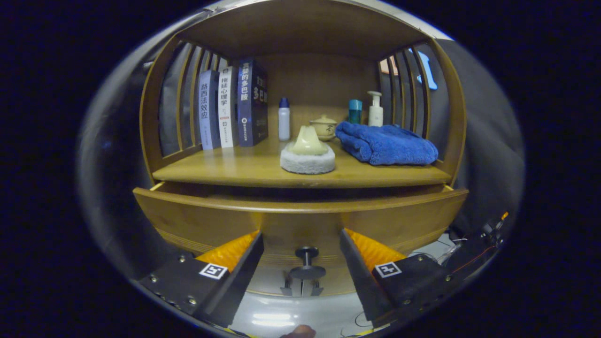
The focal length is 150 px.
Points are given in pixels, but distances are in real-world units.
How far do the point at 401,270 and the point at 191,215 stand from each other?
198 mm

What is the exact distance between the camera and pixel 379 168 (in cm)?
21.3

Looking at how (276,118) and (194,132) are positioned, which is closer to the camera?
(194,132)

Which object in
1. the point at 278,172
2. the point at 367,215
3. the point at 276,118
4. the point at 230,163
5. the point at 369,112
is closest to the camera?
the point at 367,215

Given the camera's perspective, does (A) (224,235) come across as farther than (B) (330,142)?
No

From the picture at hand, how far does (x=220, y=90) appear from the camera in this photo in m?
0.281

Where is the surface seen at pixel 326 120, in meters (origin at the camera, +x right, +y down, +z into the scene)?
(0.059, -0.167, 0.384)

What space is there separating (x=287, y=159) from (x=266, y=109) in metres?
0.346

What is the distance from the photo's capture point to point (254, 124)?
13.43 inches

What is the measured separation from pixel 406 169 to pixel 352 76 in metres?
0.430

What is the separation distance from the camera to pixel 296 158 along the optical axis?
187 mm

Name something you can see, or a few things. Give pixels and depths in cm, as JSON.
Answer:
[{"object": "folded blue towel", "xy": [387, 143], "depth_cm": 20.6}, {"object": "blue cap", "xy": [284, 102], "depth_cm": 37.6}, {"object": "small lidded cream pot", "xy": [324, 127], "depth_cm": 38.2}, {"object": "desk", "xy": [263, 171], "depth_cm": 19.4}, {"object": "teal cup", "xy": [355, 111], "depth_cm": 38.0}, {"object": "white pump bottle", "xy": [375, 109], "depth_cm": 38.0}]

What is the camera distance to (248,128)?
1.081ft

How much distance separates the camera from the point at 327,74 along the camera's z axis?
40.8 centimetres

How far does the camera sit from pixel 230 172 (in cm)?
18.8

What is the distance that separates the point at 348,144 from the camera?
28.2 cm

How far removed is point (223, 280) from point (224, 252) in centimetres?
3.9

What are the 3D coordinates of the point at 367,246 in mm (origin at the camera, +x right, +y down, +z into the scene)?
(52, 66, 106)
